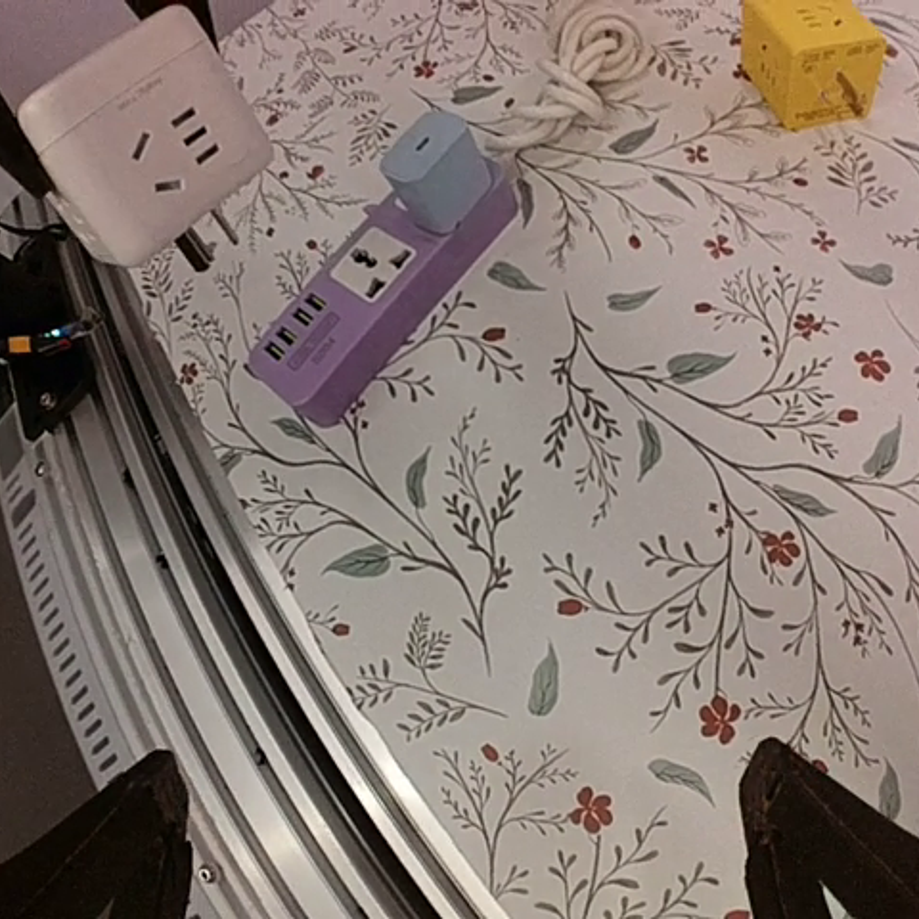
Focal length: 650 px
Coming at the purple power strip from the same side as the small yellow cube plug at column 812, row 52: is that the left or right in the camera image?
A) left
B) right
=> B) right
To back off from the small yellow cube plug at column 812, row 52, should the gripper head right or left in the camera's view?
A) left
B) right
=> A) left
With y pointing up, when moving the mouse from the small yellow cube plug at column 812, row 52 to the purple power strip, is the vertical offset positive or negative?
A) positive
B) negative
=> B) negative
